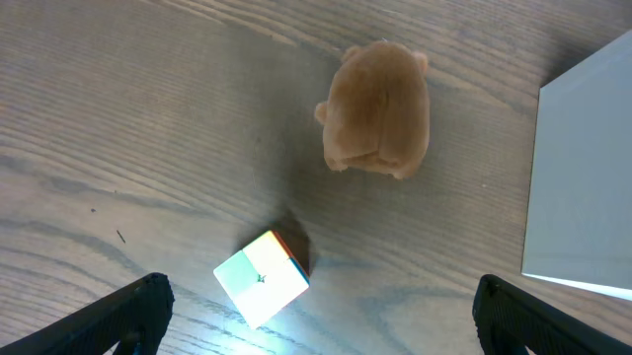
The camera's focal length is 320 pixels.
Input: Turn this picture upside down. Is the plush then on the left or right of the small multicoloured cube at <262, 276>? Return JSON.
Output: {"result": "left"}
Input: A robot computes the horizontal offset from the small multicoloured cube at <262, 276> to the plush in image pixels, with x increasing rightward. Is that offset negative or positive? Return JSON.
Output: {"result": "positive"}
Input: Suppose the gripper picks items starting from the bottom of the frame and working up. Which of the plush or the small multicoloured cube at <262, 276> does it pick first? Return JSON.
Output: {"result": "the small multicoloured cube"}
